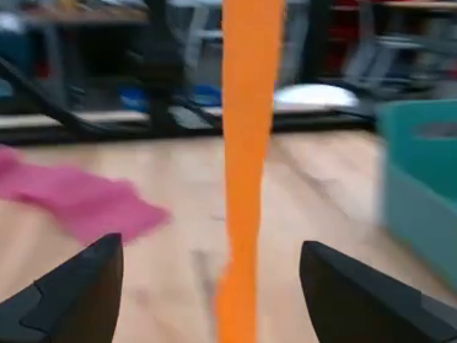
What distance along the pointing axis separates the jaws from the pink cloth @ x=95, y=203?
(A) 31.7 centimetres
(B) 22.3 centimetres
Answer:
A
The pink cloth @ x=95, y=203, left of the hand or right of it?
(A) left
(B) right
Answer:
A
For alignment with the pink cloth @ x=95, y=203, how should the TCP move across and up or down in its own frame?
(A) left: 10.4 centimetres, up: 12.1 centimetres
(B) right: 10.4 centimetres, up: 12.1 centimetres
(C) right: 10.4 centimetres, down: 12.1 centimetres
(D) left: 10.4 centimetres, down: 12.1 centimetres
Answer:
D
